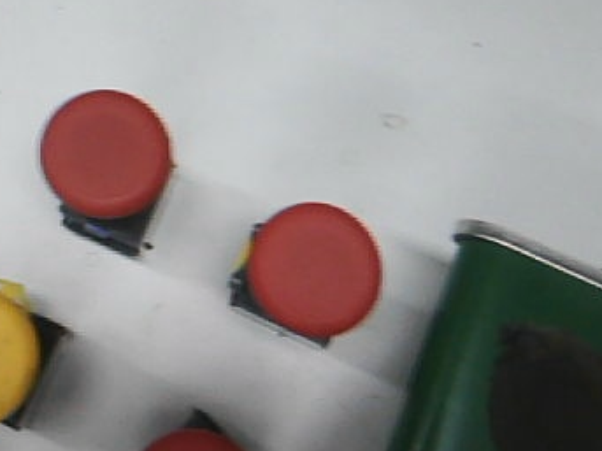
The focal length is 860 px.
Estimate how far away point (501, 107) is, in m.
0.333
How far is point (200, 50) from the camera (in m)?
0.333
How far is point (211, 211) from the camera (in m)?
0.319
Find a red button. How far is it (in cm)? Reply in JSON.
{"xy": [104, 150], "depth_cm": 24.7}
